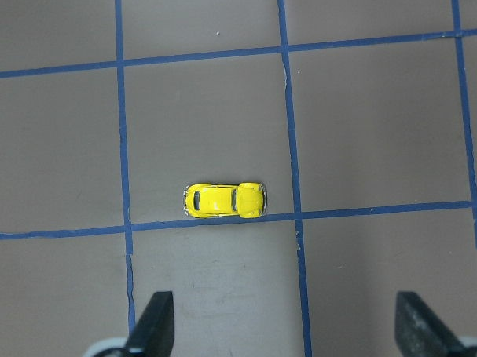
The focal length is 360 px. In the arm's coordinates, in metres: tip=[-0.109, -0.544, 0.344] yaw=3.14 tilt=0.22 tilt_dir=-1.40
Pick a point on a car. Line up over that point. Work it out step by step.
Car: pixel (207, 200)
Going straight down, the gripper lands at: (275, 236)
Gap right in the image ~ -0.088 m
Gap up in the image ~ 0.052 m
Image right, in the arm's axes = (cos(yaw), sin(yaw)) = (cos(3.14), sin(3.14)) = (-1.000, 0.002)
Image up, in the arm's axes = (-sin(yaw), cos(yaw)) = (-0.002, -1.000)
Move = gap right * image right + gap up * image up = -0.088 * (-1.000, 0.002) + 0.052 * (-0.002, -1.000) = (0.088, -0.052) m
Target = tip + move = (-0.109, -0.544) + (0.088, -0.052) = (-0.021, -0.596) m
Length of the move = sqrt(0.088**2 + (-0.052)**2) = 0.102 m
Lined up before moving (within 0.02 m)? 0.102 >= 0.02, so no
